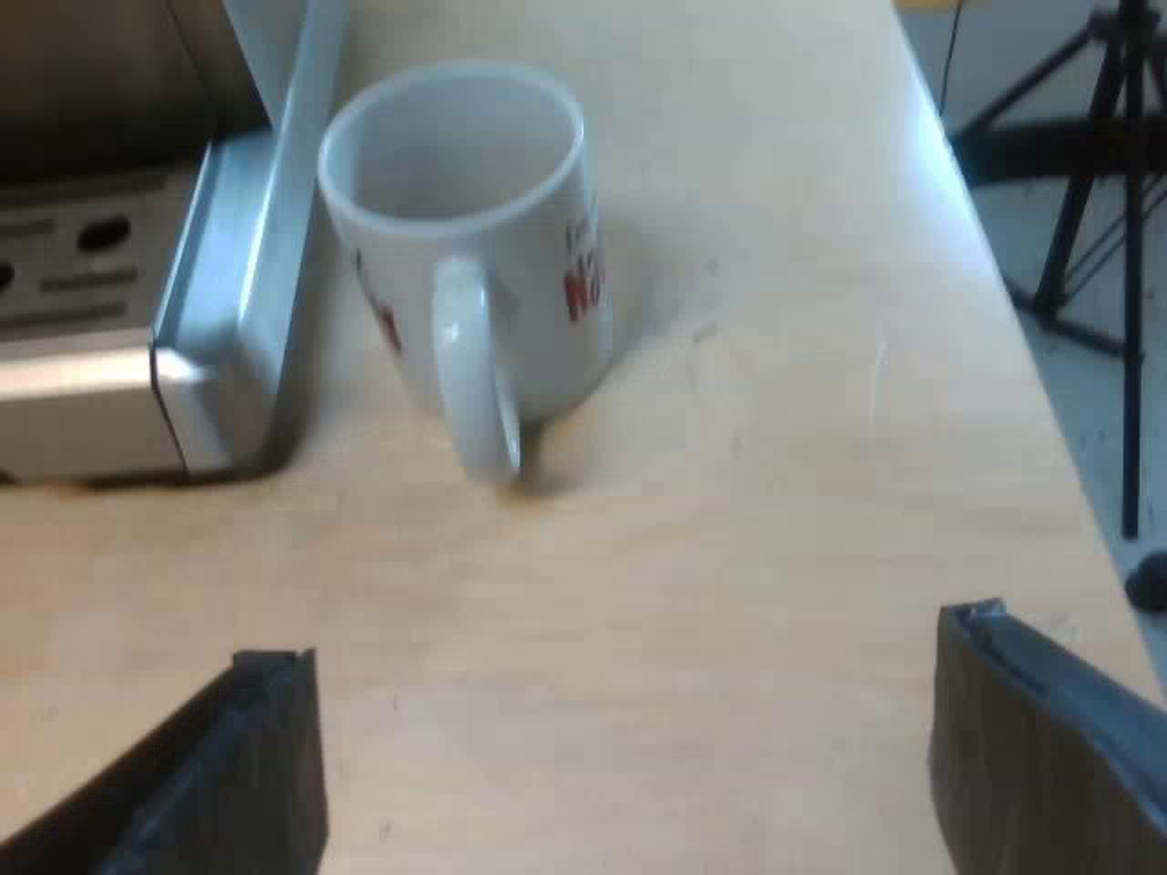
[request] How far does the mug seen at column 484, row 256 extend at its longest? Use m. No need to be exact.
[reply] roughly 0.12 m
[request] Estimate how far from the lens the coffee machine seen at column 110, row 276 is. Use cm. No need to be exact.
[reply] roughly 37 cm
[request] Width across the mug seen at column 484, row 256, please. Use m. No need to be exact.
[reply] roughly 0.08 m
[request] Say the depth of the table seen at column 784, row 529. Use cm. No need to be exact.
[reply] roughly 35 cm
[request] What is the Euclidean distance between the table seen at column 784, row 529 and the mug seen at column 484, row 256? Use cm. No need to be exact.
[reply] roughly 13 cm
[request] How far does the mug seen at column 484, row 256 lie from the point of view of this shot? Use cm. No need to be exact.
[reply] roughly 32 cm
